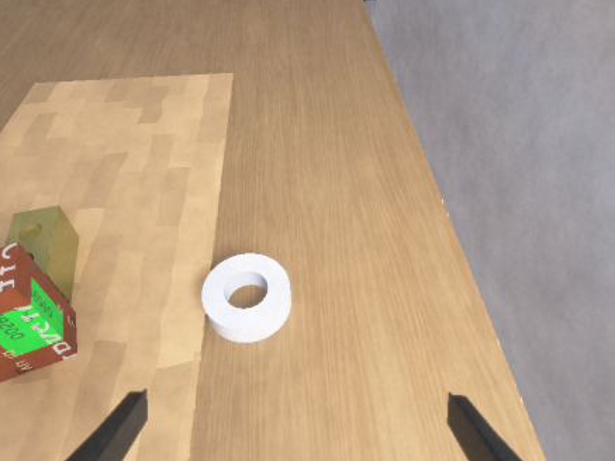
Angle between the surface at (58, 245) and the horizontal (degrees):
88
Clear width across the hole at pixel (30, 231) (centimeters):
1.7
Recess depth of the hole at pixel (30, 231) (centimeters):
0.5
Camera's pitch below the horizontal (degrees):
50
